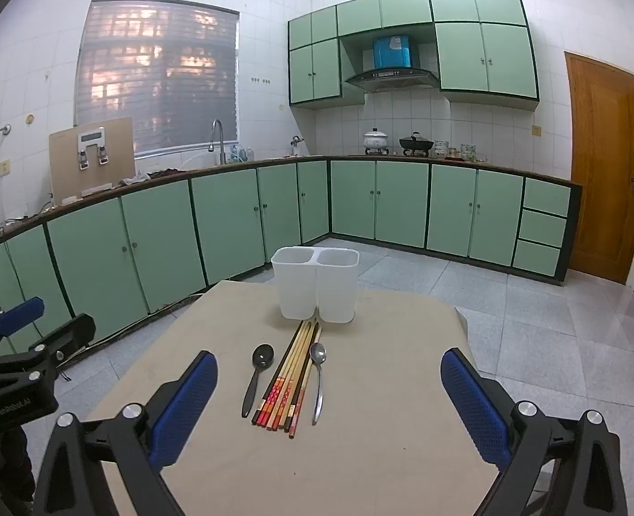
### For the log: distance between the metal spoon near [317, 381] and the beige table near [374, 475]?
16.7 cm

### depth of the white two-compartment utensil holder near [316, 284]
48.3 cm

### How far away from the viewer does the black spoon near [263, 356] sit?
40.9 cm

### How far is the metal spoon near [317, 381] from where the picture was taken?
37.1 cm

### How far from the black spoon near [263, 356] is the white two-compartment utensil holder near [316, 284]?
15.5 cm

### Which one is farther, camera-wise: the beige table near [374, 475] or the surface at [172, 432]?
The beige table near [374, 475]

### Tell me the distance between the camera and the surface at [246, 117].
224.2 cm

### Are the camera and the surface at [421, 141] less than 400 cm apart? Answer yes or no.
Yes

